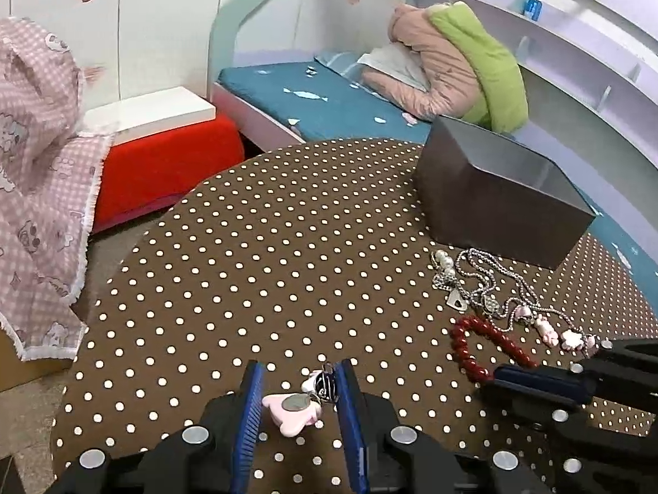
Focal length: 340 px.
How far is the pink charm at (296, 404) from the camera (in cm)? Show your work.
Physical size ≈ 1.6 cm
Edges: (273, 420), (310, 396)
Size in pixels = sqrt((310 - 273)^2 + (420 - 396)^2) = 44 px
Distance = focal length * physical size / size in pixels = 340 * 1.6 / 44 = 12.4 cm
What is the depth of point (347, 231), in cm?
23.2
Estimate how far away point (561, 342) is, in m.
0.197
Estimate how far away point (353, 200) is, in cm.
25.7
